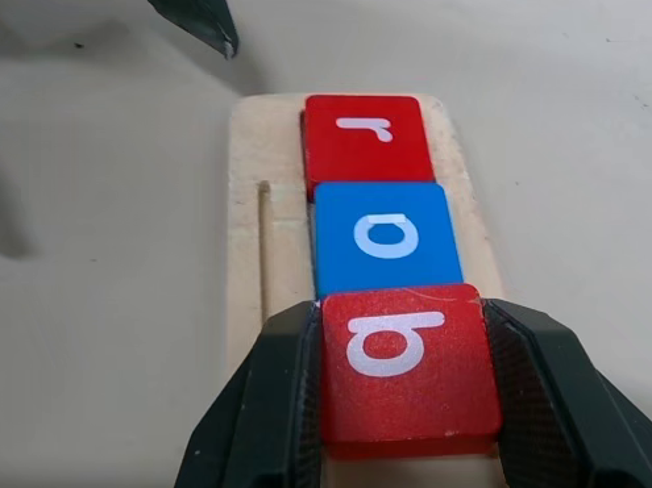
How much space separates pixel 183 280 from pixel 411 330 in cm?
5.2

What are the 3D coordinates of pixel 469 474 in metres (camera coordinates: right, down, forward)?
(0.026, 0.041, 0.090)

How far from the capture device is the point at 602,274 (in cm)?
11.9

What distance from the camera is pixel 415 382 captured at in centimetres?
8.4

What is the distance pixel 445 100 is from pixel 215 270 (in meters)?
0.084

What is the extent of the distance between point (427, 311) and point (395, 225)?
26mm

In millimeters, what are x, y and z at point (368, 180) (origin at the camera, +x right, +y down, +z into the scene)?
(10, -14, 119)

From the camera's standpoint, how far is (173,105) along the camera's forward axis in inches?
5.71

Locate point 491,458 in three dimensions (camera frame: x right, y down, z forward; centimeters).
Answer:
(3.0, 3.9, 9.2)

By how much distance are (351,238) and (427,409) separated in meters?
0.041

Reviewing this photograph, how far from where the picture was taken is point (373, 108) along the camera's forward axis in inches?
5.21

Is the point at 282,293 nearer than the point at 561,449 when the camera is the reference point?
No

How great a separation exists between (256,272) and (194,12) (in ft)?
0.213

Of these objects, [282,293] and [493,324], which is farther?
[282,293]

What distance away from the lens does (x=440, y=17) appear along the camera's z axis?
0.175m

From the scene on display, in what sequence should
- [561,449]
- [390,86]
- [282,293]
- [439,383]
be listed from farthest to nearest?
[390,86] > [282,293] > [439,383] > [561,449]

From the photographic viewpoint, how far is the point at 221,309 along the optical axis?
110 mm

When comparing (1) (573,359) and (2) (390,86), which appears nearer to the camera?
(1) (573,359)

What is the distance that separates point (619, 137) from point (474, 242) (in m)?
0.065

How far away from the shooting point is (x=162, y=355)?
104 millimetres

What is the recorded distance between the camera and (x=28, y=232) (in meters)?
0.120

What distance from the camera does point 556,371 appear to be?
0.068 m

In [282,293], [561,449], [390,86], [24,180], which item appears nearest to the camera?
[561,449]
